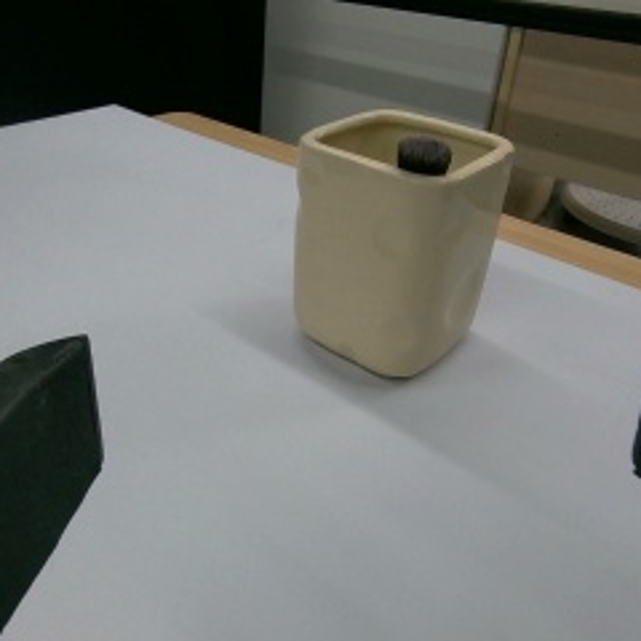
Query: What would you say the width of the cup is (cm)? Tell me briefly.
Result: It's about 9.4 centimeters across.
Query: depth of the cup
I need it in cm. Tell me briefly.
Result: 23.6 centimeters, roughly.
